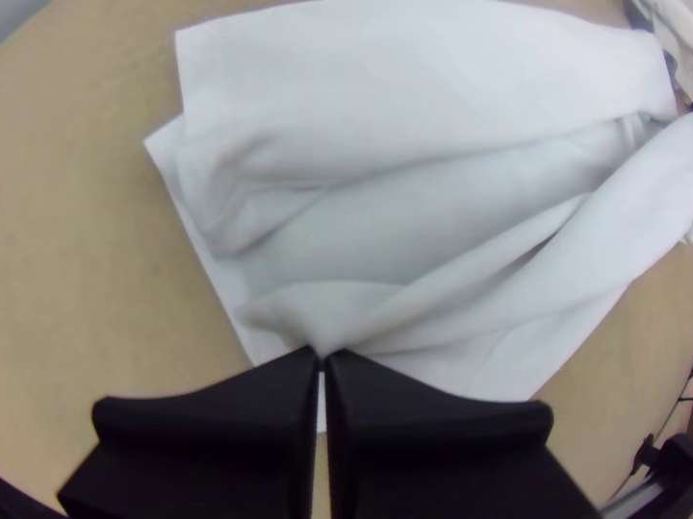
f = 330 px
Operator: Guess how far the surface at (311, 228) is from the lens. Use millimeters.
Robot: 157
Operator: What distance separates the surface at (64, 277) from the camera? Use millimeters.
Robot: 134
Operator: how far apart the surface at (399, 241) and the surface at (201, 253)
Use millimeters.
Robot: 99
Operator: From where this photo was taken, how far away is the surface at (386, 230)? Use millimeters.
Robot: 165
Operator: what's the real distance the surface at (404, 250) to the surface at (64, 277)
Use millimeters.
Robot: 188
